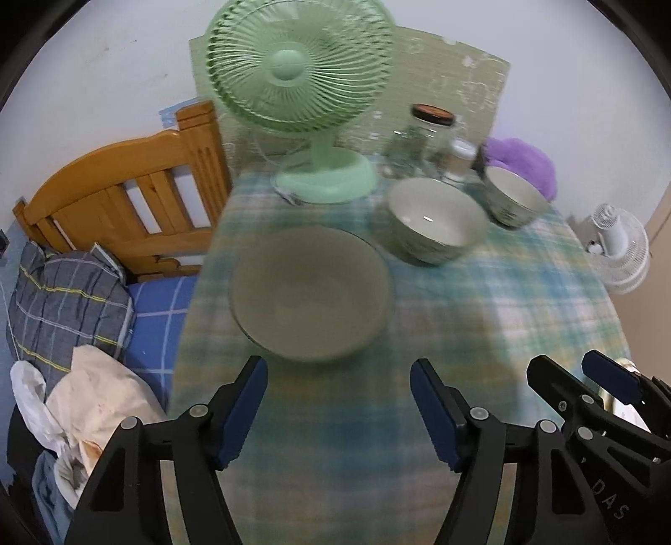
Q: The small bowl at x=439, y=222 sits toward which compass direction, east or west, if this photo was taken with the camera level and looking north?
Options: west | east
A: east
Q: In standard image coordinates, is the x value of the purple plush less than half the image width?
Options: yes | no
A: no
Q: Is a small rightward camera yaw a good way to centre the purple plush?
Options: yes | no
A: yes
